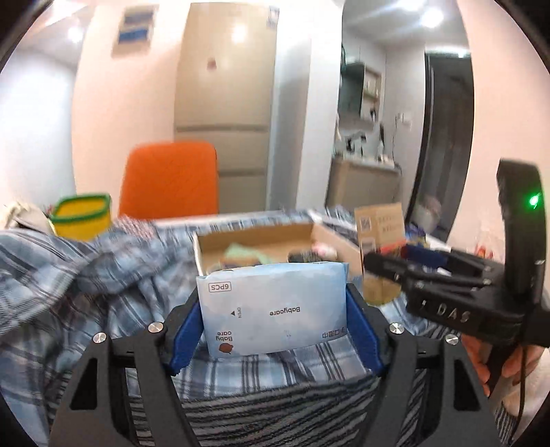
Prompt: The blue plaid shirt seen at (103, 274) and the light blue Babycare wipes pack seen at (275, 306): distance?
Response: about 22.4 centimeters

Prompt: How far off is the blue plaid shirt seen at (103, 274) from whoever took this picture?
Response: about 18.6 centimeters

Prompt: At what distance from the camera does the open cardboard box seen at (261, 237) appear?
Response: about 39.4 centimeters

Prompt: Give me the range from the camera to the light blue Babycare wipes pack seen at (275, 306).
Response: about 9.3 centimeters

Prompt: What depth does the camera see point (191, 222) at?
Response: about 46.9 centimeters

Prompt: Tell me the distance between the open cardboard box seen at (261, 237) and point (161, 119).
Response: about 139.2 centimeters

